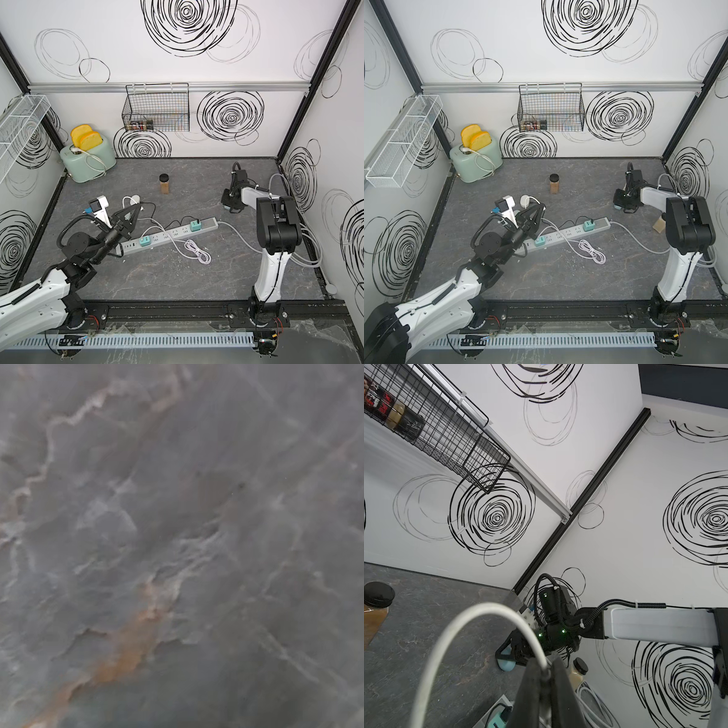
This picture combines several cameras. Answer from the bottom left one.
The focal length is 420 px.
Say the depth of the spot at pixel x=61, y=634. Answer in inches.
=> 4.1 in
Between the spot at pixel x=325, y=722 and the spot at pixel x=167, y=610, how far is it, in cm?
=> 4.2 cm
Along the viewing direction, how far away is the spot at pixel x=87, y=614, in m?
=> 0.103 m
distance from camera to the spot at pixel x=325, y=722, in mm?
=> 98 mm
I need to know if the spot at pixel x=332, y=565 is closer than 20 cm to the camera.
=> yes
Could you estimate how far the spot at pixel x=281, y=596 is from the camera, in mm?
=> 100 mm
